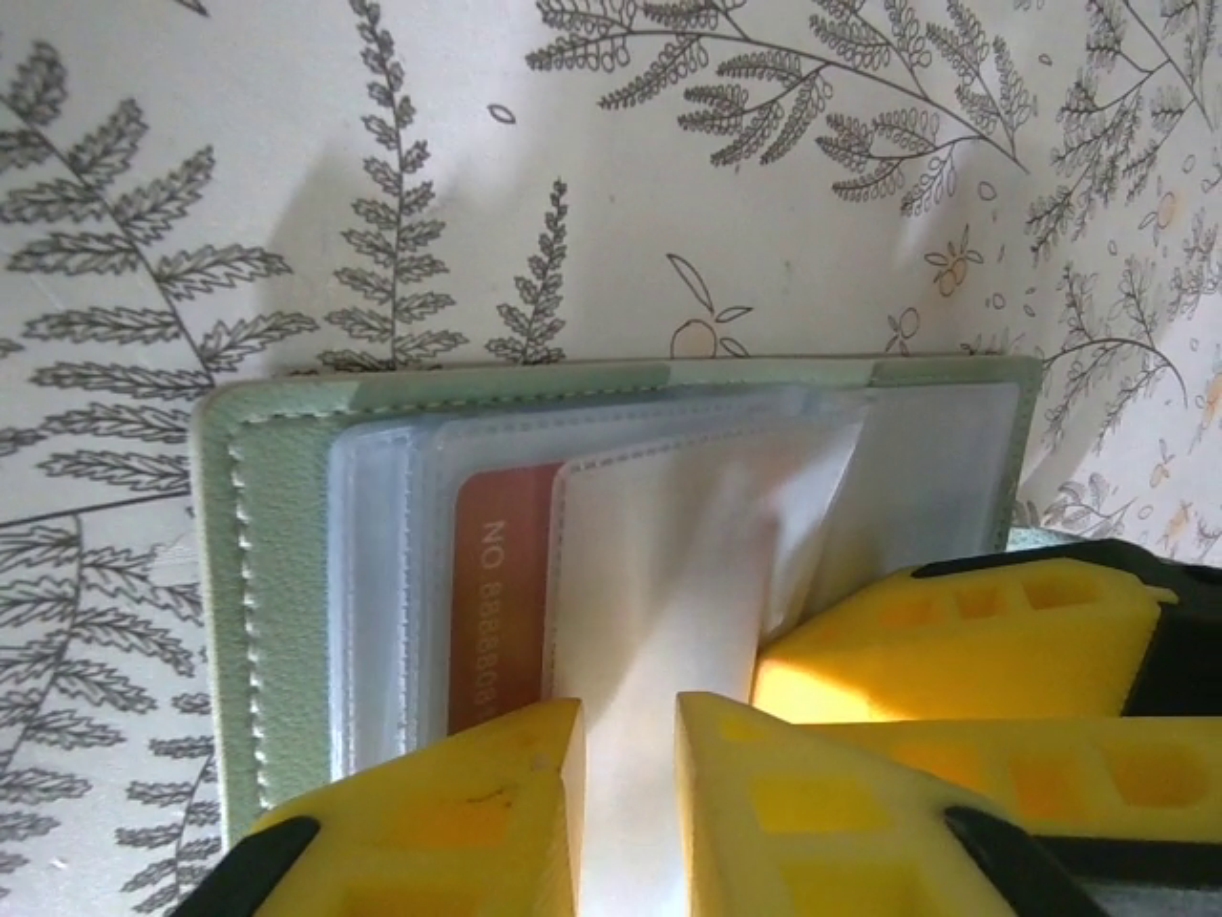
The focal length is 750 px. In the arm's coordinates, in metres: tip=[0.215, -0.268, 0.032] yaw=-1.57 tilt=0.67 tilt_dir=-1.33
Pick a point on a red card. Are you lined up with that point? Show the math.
Red card: at (501, 612)
Where the gripper would land if lowered vertically: (598, 705)
Error right in the picture ≈ -0.014 m
Error up in the picture ≈ 0.019 m
Picture right, in the arm's axes = (cos(yaw), sin(yaw)) = (cos(-1.57), sin(-1.57)) = (0.001, -1.000)
Picture up, in the arm's axes = (-sin(yaw), cos(yaw)) = (1.000, 0.001)
Move = error right * picture right + error up * picture up = -0.014 * (0.001, -1.000) + 0.019 * (1.000, 0.001) = (0.019, 0.014) m
Goal = tip + move = (0.215, -0.268) + (0.019, 0.014) = (0.234, -0.254) m
Distance to move = sqrt(0.019^2 + 0.014^2) = 0.024 m
Lined up (within 0.02 m)? 0.024 >= 0.02, so no
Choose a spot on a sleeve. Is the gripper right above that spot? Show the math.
Sleeve: at (669, 575)
Where the gripper would land if lowered vertically: (598, 705)
Error right in the picture ≈ 0.012 m
Error up in the picture ≈ 0.015 m
Picture right, in the arm's axes = (cos(yaw), sin(yaw)) = (cos(-1.57), sin(-1.57)) = (0.001, -1.000)
Picture up, in the arm's axes = (-sin(yaw), cos(yaw)) = (1.000, 0.001)
Move = error right * picture right + error up * picture up = 0.012 * (0.001, -1.000) + 0.015 * (1.000, 0.001) = (0.015, -0.012) m
Goal = tip + move = (0.215, -0.268) + (0.015, -0.012) = (0.230, -0.280) m
Distance to move = sqrt(0.015^2 + (-0.012)^2) = 0.019 m
Lined up (within 0.02 m)? 0.019 < 0.02, so yes
